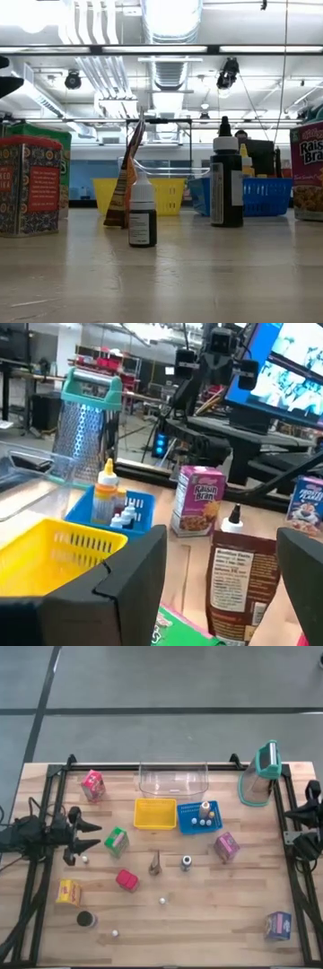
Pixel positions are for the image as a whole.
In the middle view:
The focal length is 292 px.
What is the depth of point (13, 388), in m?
3.499
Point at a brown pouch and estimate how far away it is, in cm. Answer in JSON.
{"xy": [234, 580], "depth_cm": 29.7}
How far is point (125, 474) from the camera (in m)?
0.747
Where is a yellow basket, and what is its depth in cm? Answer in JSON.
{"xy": [32, 558], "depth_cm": 34.4}
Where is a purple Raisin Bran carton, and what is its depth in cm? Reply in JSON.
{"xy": [200, 499], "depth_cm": 53.1}
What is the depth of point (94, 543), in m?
0.367
